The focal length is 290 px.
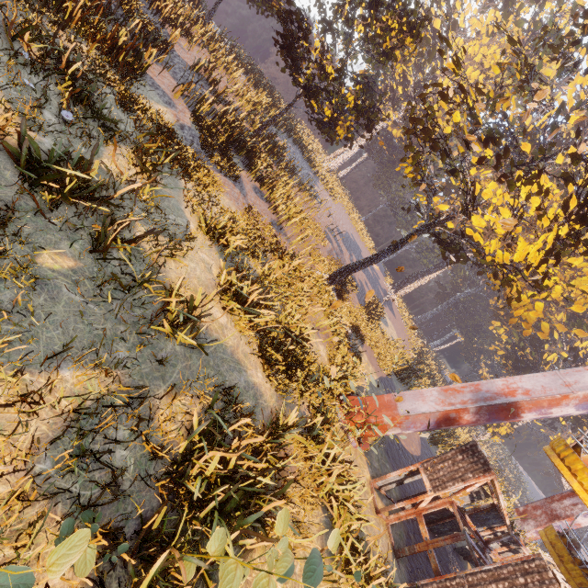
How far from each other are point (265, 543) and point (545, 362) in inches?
1865

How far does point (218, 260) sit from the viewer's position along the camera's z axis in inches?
371

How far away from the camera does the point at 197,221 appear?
9609 mm

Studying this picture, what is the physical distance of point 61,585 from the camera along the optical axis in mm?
3033

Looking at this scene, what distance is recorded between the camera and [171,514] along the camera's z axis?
14.2ft

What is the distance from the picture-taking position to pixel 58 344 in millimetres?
4387

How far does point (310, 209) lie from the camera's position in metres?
24.9

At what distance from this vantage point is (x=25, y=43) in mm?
6793

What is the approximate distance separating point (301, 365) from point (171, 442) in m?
5.71

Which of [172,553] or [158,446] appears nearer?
[172,553]

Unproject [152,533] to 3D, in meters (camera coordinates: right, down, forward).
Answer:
(-1.84, 3.10, 3.81)

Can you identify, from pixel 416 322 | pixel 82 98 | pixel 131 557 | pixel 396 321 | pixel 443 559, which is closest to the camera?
pixel 131 557

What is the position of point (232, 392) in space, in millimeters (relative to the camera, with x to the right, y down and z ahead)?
(-1412, 2283, 6797)

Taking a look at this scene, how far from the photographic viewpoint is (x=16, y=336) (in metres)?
3.69

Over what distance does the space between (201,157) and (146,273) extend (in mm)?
7354

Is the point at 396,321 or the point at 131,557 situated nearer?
the point at 131,557

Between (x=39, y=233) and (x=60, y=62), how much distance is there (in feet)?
18.0

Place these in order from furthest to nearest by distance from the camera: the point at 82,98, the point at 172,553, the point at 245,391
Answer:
the point at 82,98
the point at 245,391
the point at 172,553

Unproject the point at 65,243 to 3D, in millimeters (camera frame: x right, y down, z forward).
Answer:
(-4132, -906, 5320)

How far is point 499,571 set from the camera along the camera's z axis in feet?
24.4

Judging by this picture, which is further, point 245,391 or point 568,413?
point 568,413

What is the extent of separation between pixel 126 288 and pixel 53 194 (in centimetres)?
207

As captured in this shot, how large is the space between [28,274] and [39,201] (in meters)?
1.78
